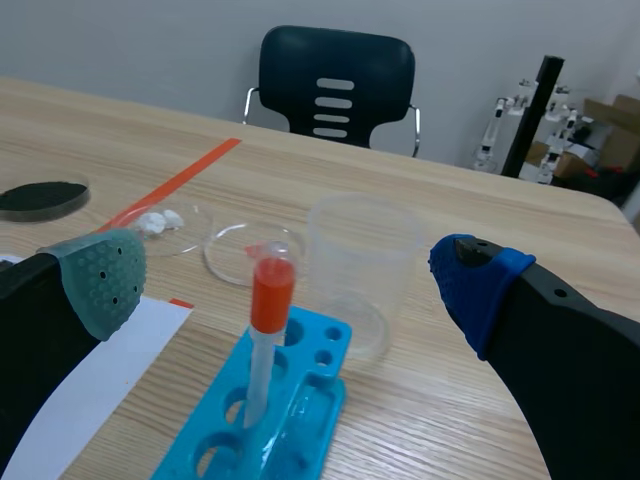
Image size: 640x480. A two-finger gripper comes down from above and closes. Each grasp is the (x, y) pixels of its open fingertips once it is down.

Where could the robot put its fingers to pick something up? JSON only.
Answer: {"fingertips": [[126, 244], [189, 210]]}

